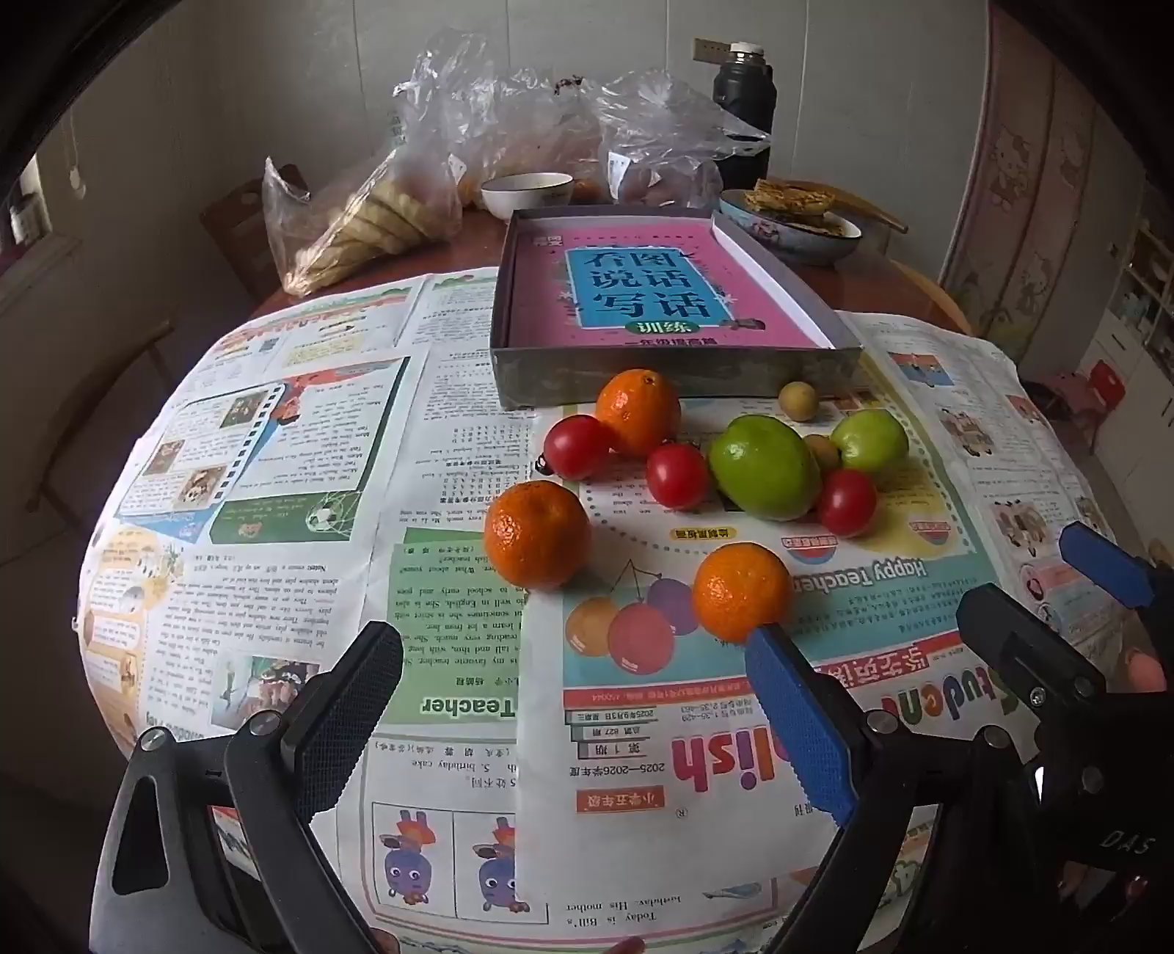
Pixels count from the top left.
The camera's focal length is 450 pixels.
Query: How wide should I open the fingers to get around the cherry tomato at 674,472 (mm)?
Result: 28 mm
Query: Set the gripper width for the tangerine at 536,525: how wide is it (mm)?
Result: 39 mm
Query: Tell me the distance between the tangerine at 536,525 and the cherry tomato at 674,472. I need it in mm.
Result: 68 mm
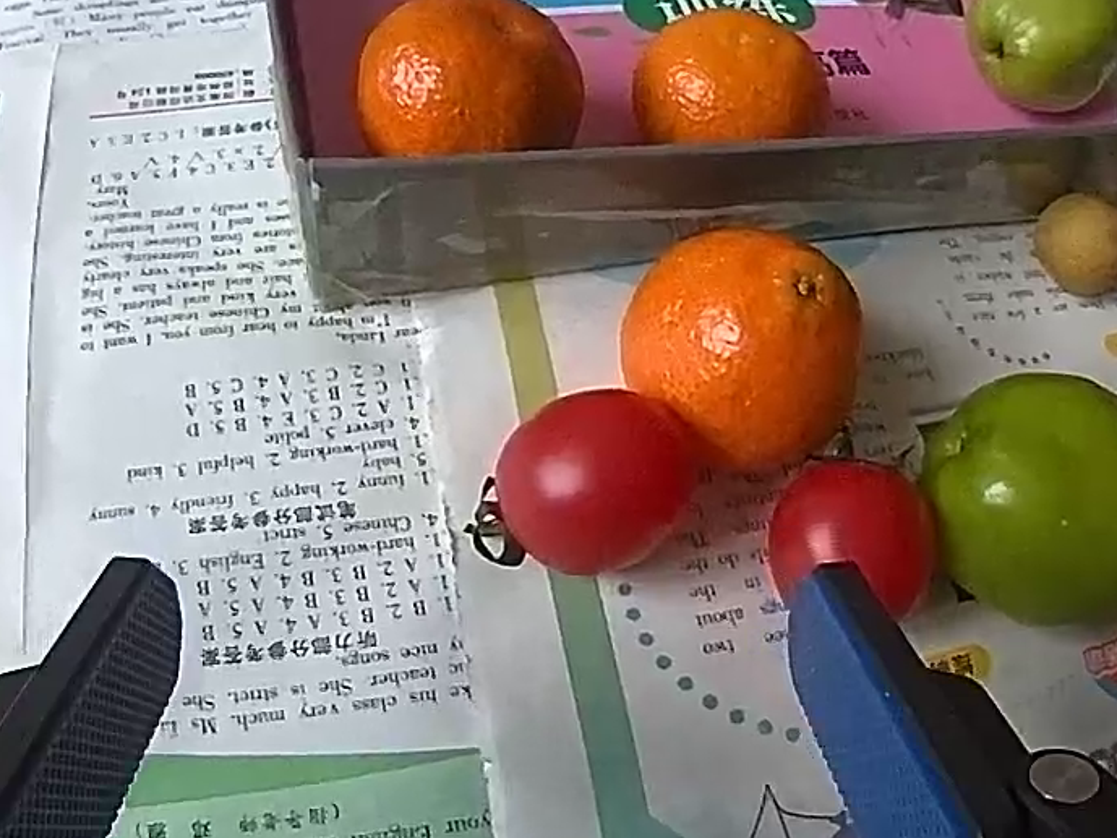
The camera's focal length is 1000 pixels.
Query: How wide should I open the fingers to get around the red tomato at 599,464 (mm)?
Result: 31 mm
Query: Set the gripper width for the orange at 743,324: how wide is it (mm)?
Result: 41 mm
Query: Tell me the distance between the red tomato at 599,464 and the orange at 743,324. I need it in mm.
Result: 31 mm
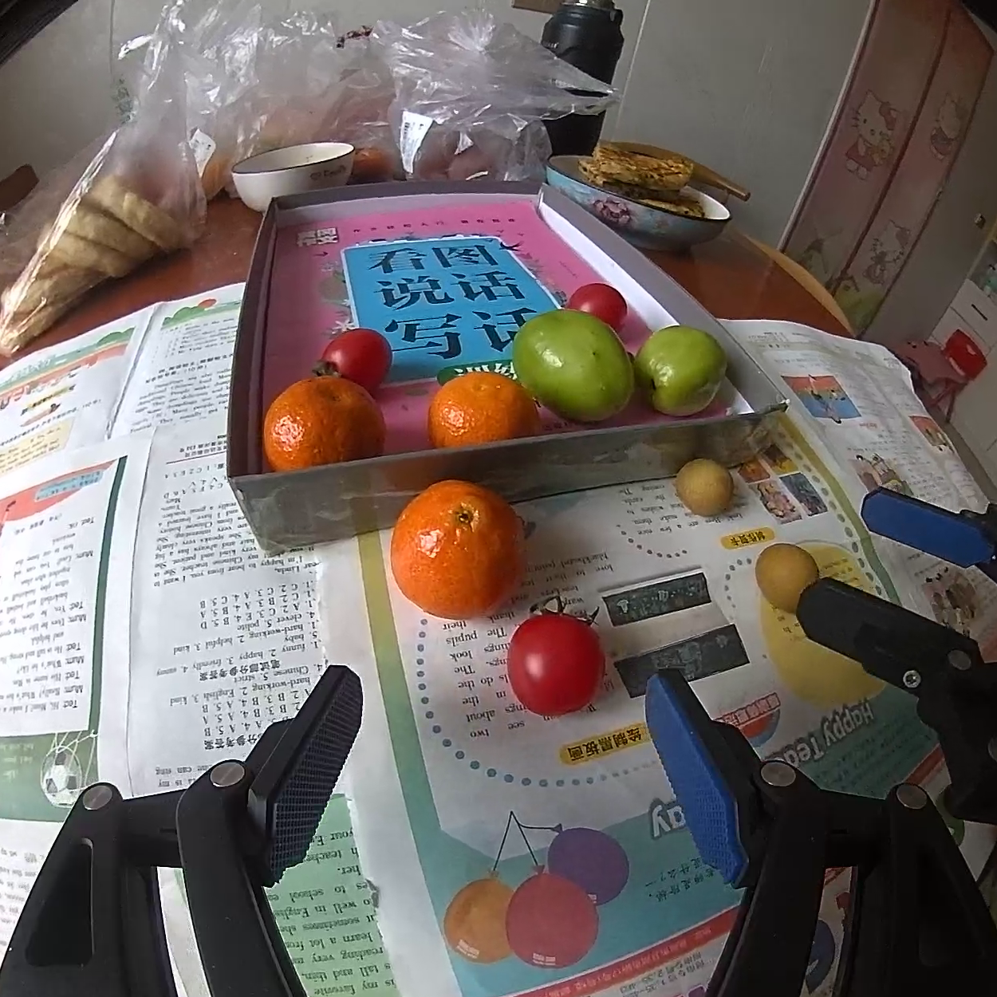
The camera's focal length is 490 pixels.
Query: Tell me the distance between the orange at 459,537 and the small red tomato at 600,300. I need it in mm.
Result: 165 mm
